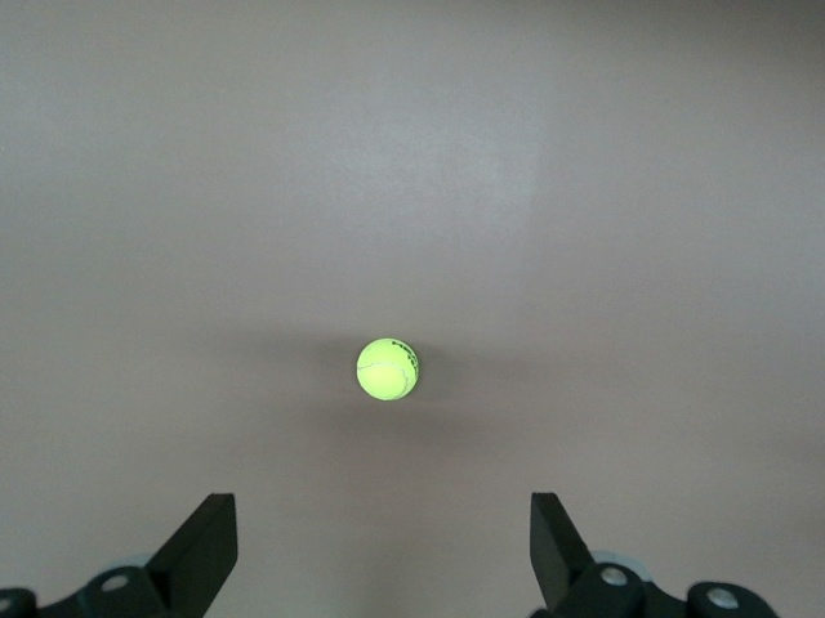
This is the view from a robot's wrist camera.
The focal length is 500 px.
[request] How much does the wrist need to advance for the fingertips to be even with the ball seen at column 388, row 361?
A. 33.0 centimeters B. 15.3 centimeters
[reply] A
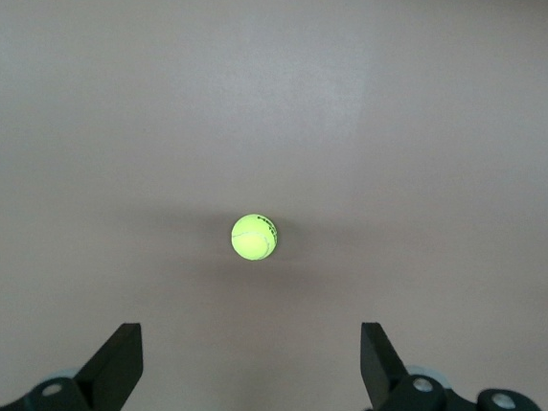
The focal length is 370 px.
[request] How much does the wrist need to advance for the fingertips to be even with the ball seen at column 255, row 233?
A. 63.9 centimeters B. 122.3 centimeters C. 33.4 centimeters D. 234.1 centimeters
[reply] C
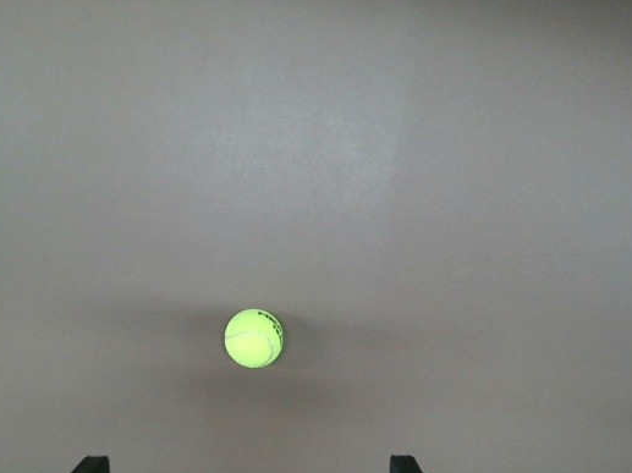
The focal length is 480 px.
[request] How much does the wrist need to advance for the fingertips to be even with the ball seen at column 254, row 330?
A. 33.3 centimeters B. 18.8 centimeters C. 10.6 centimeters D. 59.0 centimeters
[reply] A
